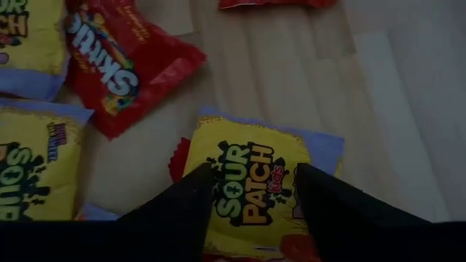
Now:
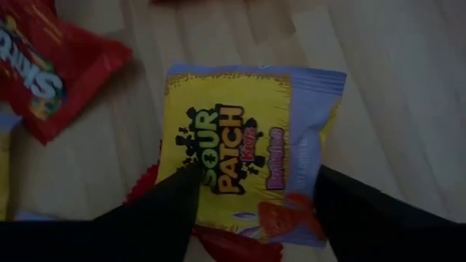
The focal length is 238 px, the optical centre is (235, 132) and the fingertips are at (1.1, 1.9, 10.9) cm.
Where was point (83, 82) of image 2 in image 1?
[156, 83]
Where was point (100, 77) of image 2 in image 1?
[173, 79]
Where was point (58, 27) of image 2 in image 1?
[146, 29]
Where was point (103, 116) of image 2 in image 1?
[168, 116]
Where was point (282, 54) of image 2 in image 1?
[342, 74]
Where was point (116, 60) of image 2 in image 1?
[191, 64]
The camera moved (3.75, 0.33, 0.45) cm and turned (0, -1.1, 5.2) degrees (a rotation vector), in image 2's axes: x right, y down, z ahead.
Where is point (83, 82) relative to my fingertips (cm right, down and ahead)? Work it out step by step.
Match in image 1: (156, 83)
Lens distortion: small
Corrected for the turn = (156, 83) rotated by (0, 1.1, -5.2) degrees = (157, 90)
Shift in x = 157 − 83 = 74 px
Pixels from centre = 157 − 235 = -78 px
Depth = (focal length × move right − pixels from centre × move ahead) ÷ shift = (238 × 3.75 − (-78) × 0.45) ÷ 74 = (892.5 − (-35.1)) ÷ 74 = 927.6 ÷ 74 = 12.5 cm
Right of the camera = (x − centre x) × depth ÷ focal length = (83 − 235) × 12.5 ÷ 238 = -8.0 cm
Down from the camera = (y − centre y) × depth ÷ focal length = (82 − 132) × 12.5 ÷ 238 = -2.6 cm
Offset = (right, down, depth) − fingertips = (-8.0, -2.6, 12.5) − (1.1, 1.9, 10.9) = (-9.1, -4.5, 1.6) cm
Would closing now pinch that exact spot? no
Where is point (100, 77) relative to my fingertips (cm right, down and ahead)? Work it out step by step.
Match in image 1: (173, 79)
Lens distortion: small
Corrected for the turn = (173, 79) rotated by (0, 1.1, -5.2) degrees = (173, 85)
Shift in x = 173 − 100 = 73 px
Pixels from centre = 173 − 235 = -62 px
Depth = (focal length × move right − pixels from centre × move ahead) ÷ shift = (238 × 3.75 − (-62) × 0.45) ÷ 73 = (892.5 − (-27.9)) ÷ 73 = 920.4 ÷ 73 = 12.6 cm
Right of the camera = (x − centre x) × depth ÷ focal length = (100 − 235) × 12.6 ÷ 238 = -7.1 cm
Down from the camera = (y − centre y) × depth ÷ focal length = (77 − 132) × 12.6 ÷ 238 = -2.9 cm
Offset = (right, down, depth) − fingertips = (-7.1, -2.9, 12.6) − (1.1, 1.9, 10.9) = (-8.2, -4.8, 1.7) cm
Would closing now pinch that exact spot? no
